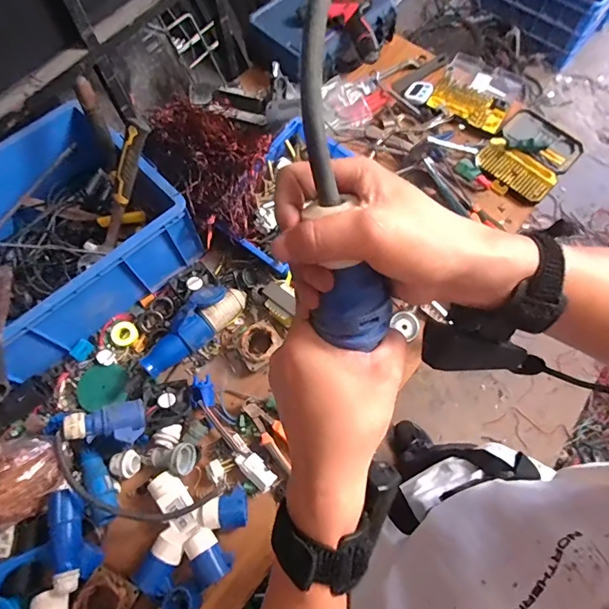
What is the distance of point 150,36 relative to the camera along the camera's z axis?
1.308 meters

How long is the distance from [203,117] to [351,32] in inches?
18.53

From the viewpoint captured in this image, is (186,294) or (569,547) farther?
(186,294)

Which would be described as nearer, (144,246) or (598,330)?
(598,330)

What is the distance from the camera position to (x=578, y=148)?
104.0 cm

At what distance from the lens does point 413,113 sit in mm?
1075

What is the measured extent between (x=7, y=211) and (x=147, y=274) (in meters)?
0.354

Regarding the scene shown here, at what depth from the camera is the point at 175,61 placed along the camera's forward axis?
1.397 meters

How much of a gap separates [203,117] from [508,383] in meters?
1.316

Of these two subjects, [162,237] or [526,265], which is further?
[162,237]

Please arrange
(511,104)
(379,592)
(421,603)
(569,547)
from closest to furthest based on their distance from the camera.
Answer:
(569,547)
(421,603)
(379,592)
(511,104)

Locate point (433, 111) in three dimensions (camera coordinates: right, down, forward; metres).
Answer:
(0.325, -0.484, 1.068)

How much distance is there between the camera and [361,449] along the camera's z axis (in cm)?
24.5

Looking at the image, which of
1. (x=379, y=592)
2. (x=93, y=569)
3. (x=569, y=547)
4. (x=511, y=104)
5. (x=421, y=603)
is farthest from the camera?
(x=511, y=104)

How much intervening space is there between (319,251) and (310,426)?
103 millimetres

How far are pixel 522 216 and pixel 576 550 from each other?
2.894ft

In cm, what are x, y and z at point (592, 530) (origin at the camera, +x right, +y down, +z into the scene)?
(19.0, 14.9, 27.0)

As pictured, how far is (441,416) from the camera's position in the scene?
1.552 meters

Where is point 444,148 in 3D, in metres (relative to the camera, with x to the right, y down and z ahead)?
(0.341, -0.379, 1.029)

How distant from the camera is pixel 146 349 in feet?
2.797

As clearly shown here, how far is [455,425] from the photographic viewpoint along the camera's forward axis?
153.8cm

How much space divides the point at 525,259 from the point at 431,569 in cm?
29.4

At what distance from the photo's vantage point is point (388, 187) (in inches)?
8.66
